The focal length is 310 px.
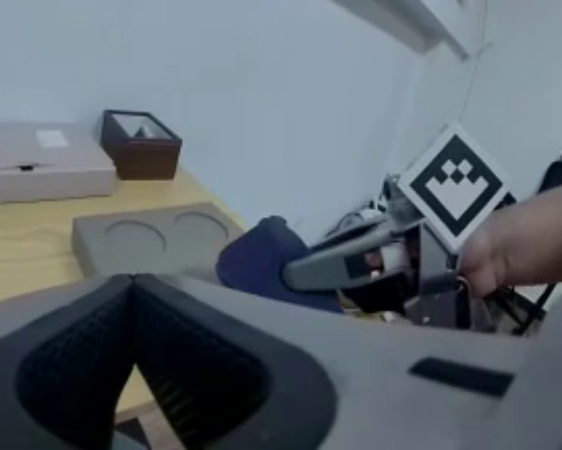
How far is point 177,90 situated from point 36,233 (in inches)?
21.63

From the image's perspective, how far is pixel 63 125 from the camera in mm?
542

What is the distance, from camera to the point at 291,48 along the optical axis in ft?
3.203

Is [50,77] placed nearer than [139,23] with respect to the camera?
Yes

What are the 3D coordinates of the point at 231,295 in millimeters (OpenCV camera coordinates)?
(-15, 23, 105)

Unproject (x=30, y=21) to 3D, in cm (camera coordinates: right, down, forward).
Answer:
(-46.8, -39.4, 38.7)

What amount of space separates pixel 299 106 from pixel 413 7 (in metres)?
0.823

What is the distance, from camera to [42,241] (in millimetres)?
354

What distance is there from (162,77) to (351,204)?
144.7 centimetres

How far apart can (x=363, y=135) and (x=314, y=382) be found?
1.694 m

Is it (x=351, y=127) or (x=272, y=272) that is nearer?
(x=272, y=272)

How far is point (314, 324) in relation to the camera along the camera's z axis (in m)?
0.093

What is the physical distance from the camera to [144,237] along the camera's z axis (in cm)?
39.2

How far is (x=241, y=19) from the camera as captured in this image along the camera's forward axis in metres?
0.775

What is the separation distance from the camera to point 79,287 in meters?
0.089

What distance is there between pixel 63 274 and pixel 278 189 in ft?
3.440

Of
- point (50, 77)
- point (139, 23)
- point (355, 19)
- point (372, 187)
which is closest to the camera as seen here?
point (50, 77)

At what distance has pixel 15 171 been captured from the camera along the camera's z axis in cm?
35.3

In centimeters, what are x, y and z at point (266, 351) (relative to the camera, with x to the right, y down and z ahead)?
(-0.2, 2.9, 7.8)

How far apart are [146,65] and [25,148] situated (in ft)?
1.232

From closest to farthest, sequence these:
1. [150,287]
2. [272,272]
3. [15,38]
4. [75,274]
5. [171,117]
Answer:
[150,287], [272,272], [75,274], [15,38], [171,117]

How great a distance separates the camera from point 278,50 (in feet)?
3.090
